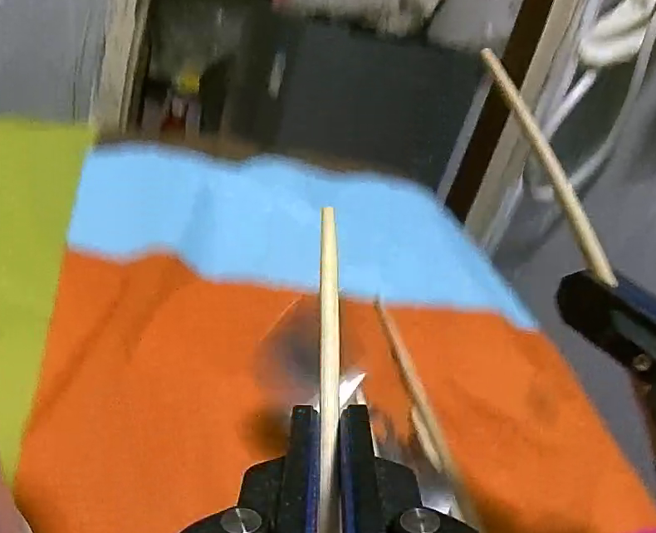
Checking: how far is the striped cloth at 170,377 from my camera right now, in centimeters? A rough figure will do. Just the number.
24
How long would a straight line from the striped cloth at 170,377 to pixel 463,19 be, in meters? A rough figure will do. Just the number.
1.41
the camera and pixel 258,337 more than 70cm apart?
No.
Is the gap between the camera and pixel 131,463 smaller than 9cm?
No.
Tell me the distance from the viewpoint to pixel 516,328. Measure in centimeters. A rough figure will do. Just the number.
37
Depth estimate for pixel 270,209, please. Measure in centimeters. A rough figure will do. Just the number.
40
